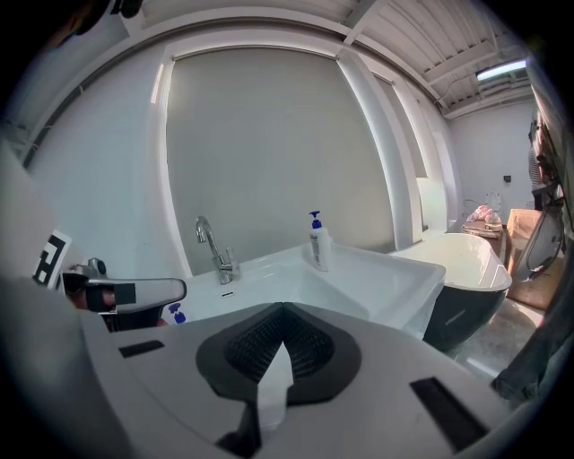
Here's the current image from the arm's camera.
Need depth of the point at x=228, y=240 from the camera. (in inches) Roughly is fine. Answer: 26
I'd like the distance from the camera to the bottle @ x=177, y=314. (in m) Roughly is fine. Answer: 0.29
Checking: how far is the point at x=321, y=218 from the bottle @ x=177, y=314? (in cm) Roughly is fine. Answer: 80
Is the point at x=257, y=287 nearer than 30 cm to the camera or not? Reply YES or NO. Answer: NO
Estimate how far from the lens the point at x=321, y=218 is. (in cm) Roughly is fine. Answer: 81
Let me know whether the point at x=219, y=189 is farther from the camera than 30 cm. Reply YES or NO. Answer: YES
